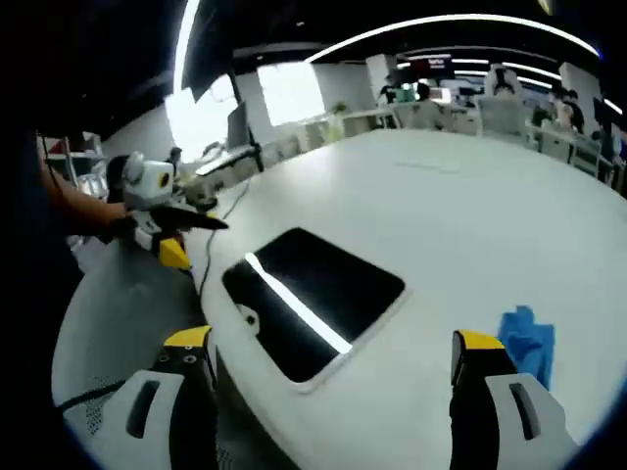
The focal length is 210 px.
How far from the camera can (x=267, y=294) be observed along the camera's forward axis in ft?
0.82

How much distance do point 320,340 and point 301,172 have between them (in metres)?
0.59

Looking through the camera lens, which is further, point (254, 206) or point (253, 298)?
point (254, 206)

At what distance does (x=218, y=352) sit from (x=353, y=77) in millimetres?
7222

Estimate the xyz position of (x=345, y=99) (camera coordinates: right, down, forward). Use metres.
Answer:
(0.643, -4.245, 5.201)

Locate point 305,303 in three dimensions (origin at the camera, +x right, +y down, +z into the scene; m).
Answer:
(-0.021, 0.072, 0.225)

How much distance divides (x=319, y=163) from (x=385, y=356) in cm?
69.1

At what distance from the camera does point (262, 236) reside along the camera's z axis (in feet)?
1.25

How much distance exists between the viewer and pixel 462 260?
0.722 ft

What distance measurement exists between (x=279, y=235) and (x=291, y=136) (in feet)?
16.49

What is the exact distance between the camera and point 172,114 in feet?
9.73

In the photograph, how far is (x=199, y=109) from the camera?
3.28 m

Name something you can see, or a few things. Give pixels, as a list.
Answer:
- mirror (313, 289)
- cloth (530, 338)

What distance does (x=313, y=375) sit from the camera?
0.15m

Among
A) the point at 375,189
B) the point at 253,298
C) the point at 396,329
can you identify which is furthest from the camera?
the point at 375,189

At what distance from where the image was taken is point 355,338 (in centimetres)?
17.7

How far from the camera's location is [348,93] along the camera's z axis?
16.939 ft

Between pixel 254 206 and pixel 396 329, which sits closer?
pixel 396 329
